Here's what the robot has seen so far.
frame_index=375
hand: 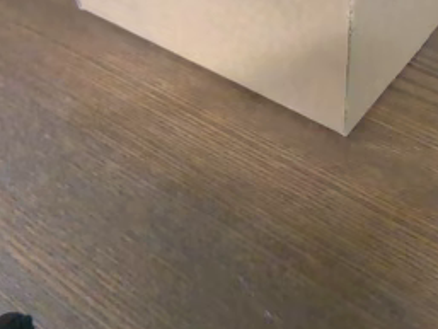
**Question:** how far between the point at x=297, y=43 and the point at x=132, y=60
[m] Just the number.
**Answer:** 0.119

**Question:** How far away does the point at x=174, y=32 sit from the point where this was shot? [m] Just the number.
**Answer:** 0.301

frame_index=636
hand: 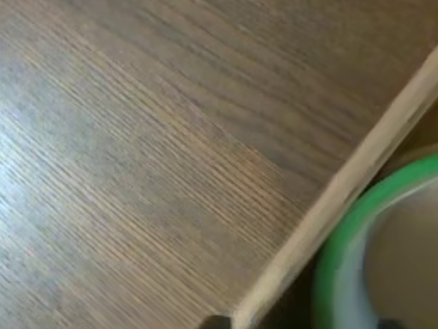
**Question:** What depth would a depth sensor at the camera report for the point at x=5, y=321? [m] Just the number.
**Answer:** 0.263

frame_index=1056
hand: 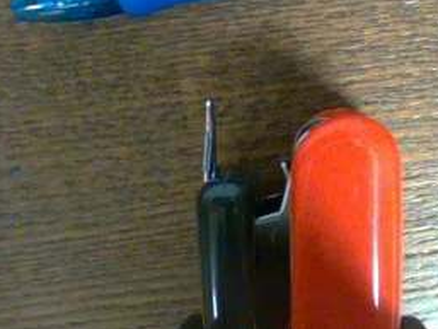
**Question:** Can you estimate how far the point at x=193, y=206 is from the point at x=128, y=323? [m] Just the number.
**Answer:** 0.024

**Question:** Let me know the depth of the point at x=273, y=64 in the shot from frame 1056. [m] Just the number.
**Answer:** 0.094

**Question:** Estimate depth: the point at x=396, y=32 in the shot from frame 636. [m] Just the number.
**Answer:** 0.195

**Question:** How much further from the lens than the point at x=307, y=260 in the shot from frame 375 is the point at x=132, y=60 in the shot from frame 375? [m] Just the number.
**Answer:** 0.092

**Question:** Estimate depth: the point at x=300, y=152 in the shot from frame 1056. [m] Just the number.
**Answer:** 0.079

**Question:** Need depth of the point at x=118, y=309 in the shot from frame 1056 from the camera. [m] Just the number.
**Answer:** 0.104

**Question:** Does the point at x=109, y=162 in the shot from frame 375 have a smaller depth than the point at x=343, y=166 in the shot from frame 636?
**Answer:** nope

